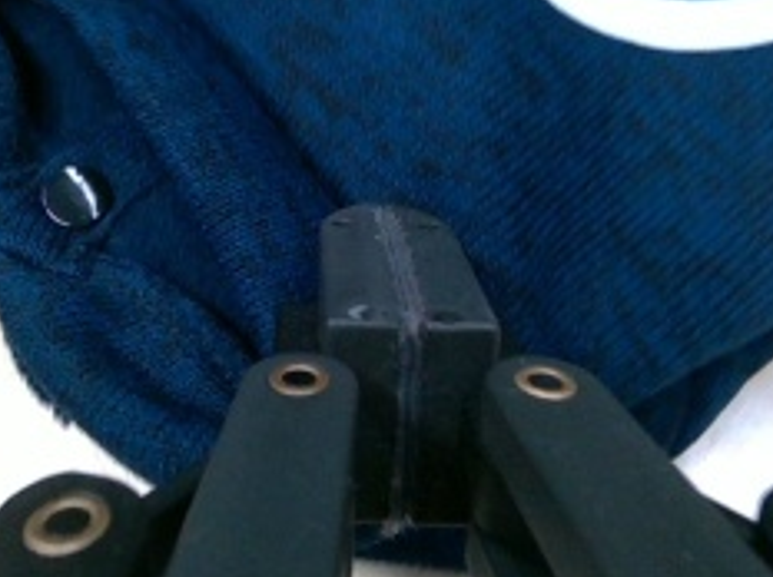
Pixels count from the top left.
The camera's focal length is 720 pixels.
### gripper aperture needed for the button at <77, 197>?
Close to 13 mm.

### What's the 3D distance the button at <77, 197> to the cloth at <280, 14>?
I'd say 61 mm.

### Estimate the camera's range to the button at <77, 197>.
Around 153 mm.

